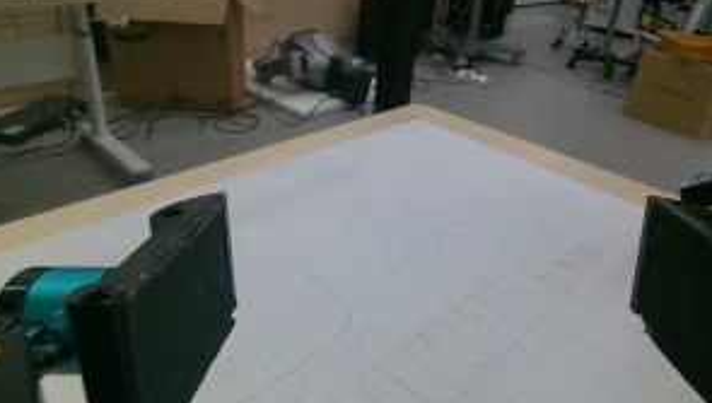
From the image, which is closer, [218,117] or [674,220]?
[674,220]

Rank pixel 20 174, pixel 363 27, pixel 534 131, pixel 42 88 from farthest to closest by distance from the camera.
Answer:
pixel 363 27
pixel 534 131
pixel 42 88
pixel 20 174

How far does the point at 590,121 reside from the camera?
2618mm

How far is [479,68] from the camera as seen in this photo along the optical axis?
132.18 inches

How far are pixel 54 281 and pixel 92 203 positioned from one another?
451 millimetres

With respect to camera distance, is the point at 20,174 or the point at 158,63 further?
the point at 158,63

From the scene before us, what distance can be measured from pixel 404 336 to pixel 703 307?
277 millimetres

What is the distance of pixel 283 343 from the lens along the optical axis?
33.2cm

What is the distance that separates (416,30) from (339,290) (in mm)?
1229

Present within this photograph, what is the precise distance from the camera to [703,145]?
2.435 m

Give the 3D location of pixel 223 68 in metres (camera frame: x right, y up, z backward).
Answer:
(-0.571, 0.574, -2.291)

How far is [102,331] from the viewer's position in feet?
0.215

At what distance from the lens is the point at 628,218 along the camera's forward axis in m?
0.497

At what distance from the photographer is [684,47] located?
95.06 inches

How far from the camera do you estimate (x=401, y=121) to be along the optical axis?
0.731m

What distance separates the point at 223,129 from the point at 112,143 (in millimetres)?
470

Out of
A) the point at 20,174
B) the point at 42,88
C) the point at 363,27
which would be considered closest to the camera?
the point at 20,174

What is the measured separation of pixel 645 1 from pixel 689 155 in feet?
7.194

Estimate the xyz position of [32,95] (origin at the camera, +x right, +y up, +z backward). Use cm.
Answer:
(-132.6, 43.7, -220.4)

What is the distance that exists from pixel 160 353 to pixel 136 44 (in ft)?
8.015

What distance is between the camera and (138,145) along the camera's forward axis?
6.758 ft

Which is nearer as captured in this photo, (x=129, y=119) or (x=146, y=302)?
(x=146, y=302)

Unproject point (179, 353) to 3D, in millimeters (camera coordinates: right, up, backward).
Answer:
(-26, -23, -79)
